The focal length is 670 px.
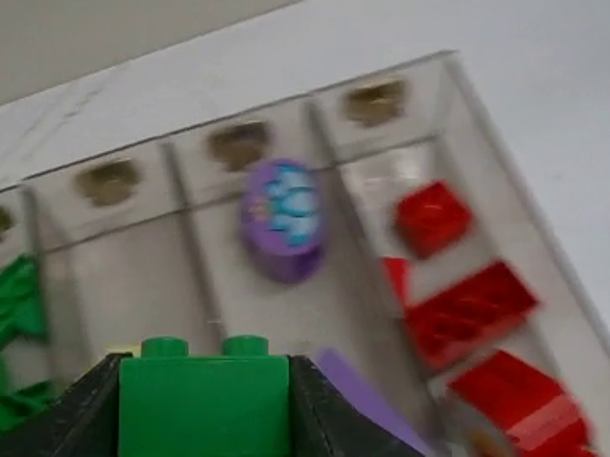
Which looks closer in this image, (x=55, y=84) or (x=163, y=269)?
(x=163, y=269)

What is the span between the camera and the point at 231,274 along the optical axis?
1.248 feet

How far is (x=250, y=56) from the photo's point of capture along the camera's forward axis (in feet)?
1.530

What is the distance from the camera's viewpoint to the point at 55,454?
84 millimetres

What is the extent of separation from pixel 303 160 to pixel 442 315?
0.124m

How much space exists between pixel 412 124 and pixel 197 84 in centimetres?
14.9

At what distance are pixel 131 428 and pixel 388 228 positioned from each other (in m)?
0.289

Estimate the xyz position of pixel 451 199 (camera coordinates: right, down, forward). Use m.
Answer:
(0.078, -0.015, 0.374)

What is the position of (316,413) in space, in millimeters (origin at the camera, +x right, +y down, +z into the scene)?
(2, 29, 103)

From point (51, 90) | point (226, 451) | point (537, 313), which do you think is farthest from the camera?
point (51, 90)

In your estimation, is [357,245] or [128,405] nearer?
[128,405]

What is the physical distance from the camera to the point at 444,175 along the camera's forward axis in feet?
1.332

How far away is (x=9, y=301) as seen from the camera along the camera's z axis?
0.366m

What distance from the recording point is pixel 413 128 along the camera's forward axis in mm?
408

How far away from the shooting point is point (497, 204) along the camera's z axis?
0.381 m

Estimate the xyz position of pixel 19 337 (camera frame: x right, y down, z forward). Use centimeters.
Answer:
(-16.5, 6.2, 36.5)

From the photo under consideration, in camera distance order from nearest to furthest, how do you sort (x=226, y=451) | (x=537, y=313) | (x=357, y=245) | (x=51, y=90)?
1. (x=226, y=451)
2. (x=537, y=313)
3. (x=357, y=245)
4. (x=51, y=90)

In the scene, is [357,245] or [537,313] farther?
[357,245]

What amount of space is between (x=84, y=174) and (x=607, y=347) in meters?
0.284

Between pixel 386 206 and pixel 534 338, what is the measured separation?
0.110 metres

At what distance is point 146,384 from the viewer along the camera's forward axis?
118mm

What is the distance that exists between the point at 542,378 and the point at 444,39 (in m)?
0.254

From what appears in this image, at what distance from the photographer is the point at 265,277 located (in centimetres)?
37.8
